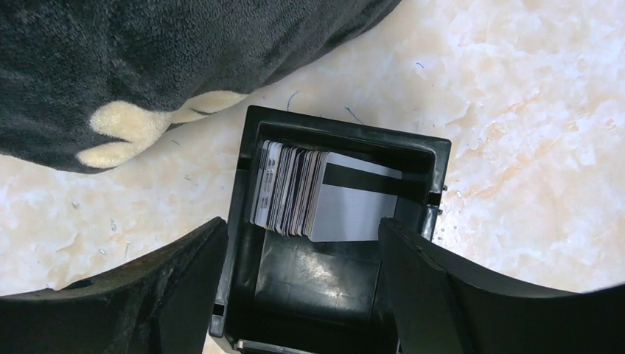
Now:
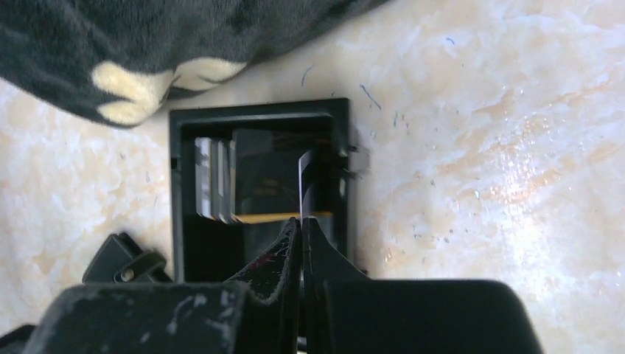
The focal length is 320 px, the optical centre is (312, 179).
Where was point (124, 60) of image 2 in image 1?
[147, 98]
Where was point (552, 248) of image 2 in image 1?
[521, 229]
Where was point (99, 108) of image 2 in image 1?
[80, 153]
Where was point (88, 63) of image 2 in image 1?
[94, 103]
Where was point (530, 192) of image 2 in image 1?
[498, 186]
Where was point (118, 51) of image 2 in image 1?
[144, 89]
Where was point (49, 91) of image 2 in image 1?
[12, 138]
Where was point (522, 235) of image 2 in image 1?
[498, 223]
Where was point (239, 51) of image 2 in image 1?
[255, 82]
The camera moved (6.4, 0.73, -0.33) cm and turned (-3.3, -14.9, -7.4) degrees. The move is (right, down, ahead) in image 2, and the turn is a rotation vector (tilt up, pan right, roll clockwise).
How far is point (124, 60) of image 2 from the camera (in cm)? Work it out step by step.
In image 1: (147, 98)
Lens distortion: small
Without the rotation = (147, 98) rotated by (3.3, 14.9, 7.4) degrees = (251, 72)
Parallax in x = 251 - 124 = 127 px
Pixels from centre = 251 - 312 = -61 px
Depth = (focal length * move right - pixels from centre * move ahead) / parallax = (320 * 6.4 - (-61) * (-0.33)) / 127 = (2048 - 20.13) / 127 = 2027.87 / 127 = 16.0 cm
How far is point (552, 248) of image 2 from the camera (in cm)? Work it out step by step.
In image 1: (521, 229)
Lens distortion: small
Without the rotation = (521, 229) rotated by (3.3, 14.9, 7.4) degrees = (654, 259)
Parallax in x = 654 - 552 = 102 px
Pixels from centre = 654 - 312 = 342 px
Depth = (focal length * move right - pixels from centre * move ahead) / parallax = (320 * 6.4 - 342 * (-0.33)) / 102 = (2048 - (-112.86)) / 102 = 2160.86 / 102 = 21.2 cm
